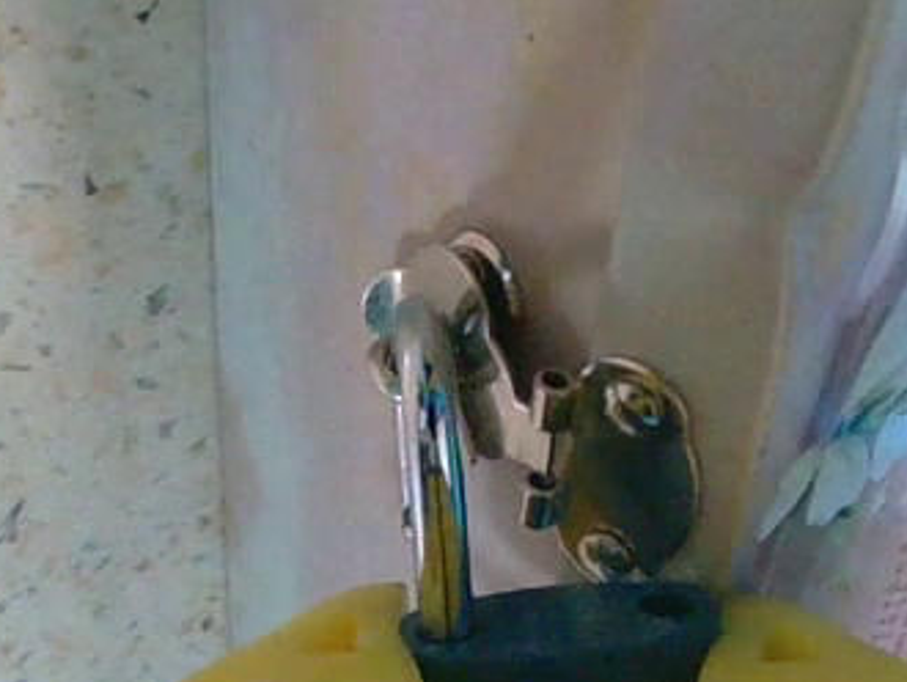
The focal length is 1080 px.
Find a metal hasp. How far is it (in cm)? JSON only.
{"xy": [600, 446], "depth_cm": 8.9}
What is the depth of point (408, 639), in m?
0.08
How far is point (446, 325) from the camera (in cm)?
9.1
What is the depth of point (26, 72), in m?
0.12
